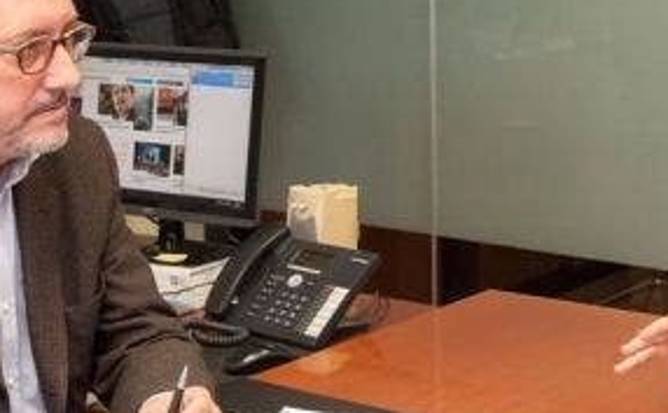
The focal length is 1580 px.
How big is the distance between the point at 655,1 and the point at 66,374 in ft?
7.34

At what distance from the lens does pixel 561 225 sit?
4.14m

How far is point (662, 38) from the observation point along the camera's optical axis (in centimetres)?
385

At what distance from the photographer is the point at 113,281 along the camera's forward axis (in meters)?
2.20

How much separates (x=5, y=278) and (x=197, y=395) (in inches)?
12.3

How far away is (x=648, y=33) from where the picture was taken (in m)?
3.88

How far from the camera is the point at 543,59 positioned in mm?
4123

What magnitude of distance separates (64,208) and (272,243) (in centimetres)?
63

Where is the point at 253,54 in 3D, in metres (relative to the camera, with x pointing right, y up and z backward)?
(-0.14, 0.27, -2.85)

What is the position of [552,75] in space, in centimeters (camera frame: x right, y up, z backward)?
(57, 34, -411)

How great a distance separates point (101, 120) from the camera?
3.03 m

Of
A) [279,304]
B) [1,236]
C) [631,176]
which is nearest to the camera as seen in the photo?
[1,236]

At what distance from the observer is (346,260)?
2598 mm

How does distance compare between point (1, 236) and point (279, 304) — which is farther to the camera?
point (279, 304)

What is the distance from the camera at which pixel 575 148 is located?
4077 millimetres

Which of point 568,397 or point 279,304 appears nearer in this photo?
point 568,397

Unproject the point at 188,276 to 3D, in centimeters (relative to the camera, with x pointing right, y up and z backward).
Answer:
(-26, -13, -285)

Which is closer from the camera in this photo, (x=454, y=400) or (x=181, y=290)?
(x=454, y=400)

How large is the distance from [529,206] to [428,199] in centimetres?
35

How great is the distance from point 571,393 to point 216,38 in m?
2.62

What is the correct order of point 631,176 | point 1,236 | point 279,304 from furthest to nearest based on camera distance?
point 631,176, point 279,304, point 1,236

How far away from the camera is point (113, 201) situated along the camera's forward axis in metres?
2.22

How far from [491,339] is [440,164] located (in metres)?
2.03
